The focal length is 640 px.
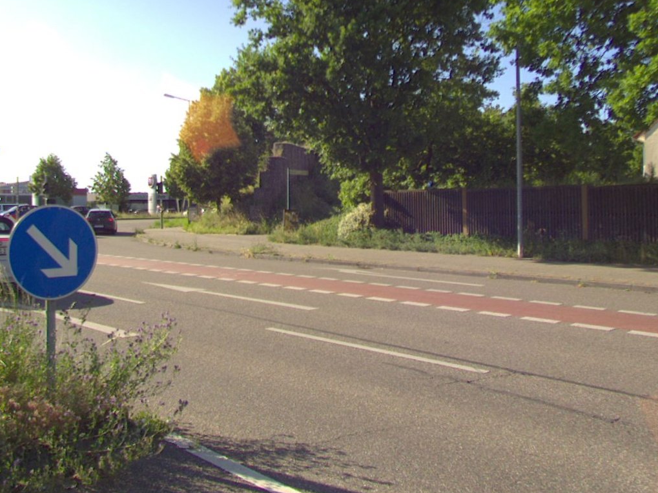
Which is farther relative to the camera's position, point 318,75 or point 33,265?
point 318,75

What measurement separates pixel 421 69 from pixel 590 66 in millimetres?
5509

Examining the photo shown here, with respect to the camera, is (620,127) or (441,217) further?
(441,217)

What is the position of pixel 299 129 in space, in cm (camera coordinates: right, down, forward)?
(-110, -432, 2408)

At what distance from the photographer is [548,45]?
1528 cm

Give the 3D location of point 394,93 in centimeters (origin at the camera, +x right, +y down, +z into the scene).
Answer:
(203, -460, 1985)

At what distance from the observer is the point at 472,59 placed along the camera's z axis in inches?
951

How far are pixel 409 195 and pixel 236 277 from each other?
10946 mm

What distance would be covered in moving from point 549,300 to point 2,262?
9207 mm

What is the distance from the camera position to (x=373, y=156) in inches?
838

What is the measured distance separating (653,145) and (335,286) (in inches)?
1191

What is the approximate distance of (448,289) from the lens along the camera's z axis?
12920 millimetres

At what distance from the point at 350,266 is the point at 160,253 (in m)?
8.63

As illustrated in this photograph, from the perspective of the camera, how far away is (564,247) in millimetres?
18123

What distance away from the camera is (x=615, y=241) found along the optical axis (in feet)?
61.7

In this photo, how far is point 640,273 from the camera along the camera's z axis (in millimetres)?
14533

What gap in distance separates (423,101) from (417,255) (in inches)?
223

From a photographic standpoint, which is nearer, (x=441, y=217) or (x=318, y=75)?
(x=318, y=75)

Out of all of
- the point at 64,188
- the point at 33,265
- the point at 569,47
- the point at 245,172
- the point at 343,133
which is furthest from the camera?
the point at 64,188

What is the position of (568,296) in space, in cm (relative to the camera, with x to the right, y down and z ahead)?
(424, 84, 1189)

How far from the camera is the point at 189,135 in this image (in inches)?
1404

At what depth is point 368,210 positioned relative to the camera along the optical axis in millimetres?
23339

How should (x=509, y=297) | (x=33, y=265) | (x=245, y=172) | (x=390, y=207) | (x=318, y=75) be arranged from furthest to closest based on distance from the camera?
(x=245, y=172) > (x=390, y=207) > (x=318, y=75) > (x=509, y=297) > (x=33, y=265)
